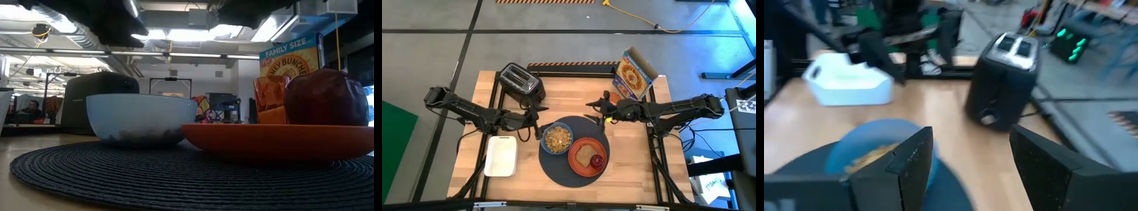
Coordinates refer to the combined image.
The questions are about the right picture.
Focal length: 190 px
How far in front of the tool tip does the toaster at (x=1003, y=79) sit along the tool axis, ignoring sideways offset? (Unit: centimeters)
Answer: Roughly 29.4 cm ahead of the tips.
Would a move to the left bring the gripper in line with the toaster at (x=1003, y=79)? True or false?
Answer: false
